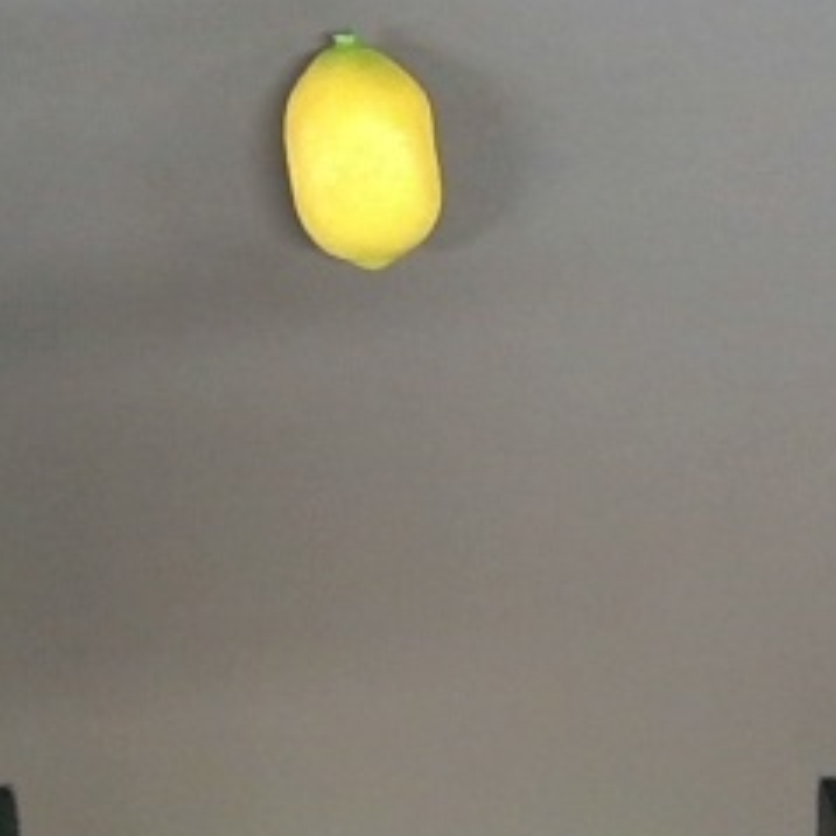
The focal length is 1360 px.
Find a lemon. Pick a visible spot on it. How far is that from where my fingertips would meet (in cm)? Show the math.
Where the fingertips would meet: at (422, 799), depth ≈ 16.4 cm
Lemon: at (358, 117), depth ≈ 51.0 cm
Forward = object depth − fingertip depth = 51.0 − 16.4 = 34.6 cm
Right of the fingertips ≈ -4.7 cm
Down from the fingertips ≈ -13.1 cm
Distance = √(forward² + right² + down²) = √(34.6² + (-4.7)² + (-13.1)²) = 37.3 cm
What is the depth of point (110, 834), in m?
0.679
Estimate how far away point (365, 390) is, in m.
0.607
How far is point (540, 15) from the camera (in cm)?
55.6
